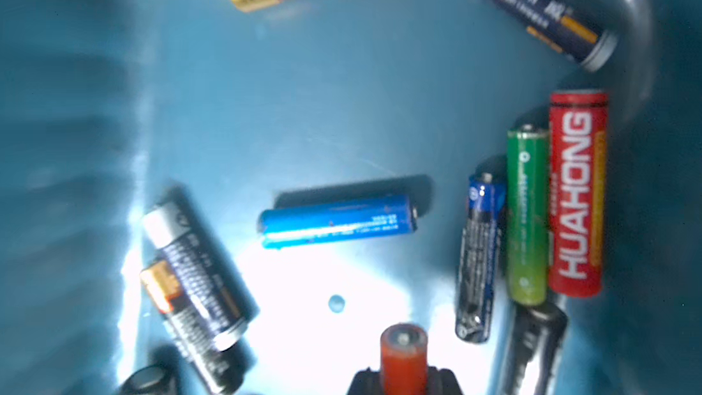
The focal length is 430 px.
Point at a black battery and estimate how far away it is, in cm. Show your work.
Location: (170, 225)
Endpoints: (158, 205), (238, 340)
Apparent size = √((238 - 158)² + (340 - 205)²) = 157 px
True size ≈ 4.2 cm
Depth = focal length · true size / apparent size = 430 · 4.2 / 157 = 11.5 cm
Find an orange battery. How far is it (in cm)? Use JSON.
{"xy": [404, 340], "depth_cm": 8.7}
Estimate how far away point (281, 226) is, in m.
0.112
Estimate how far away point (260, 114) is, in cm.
11.8
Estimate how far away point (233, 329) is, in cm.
12.2
